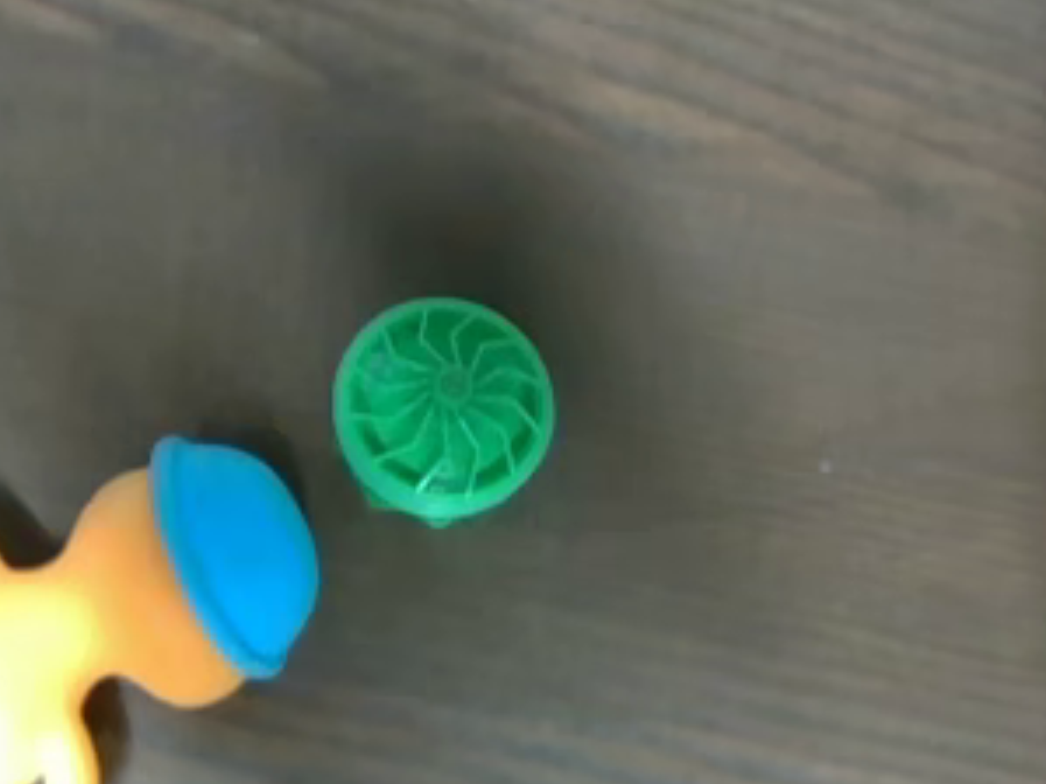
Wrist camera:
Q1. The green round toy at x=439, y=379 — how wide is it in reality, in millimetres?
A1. ~52 mm.

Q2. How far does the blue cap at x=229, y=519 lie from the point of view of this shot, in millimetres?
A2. ~230 mm.

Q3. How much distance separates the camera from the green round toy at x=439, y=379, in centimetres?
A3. ~26.3 cm.

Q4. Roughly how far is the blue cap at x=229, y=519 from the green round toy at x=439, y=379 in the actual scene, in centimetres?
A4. ~6.0 cm.

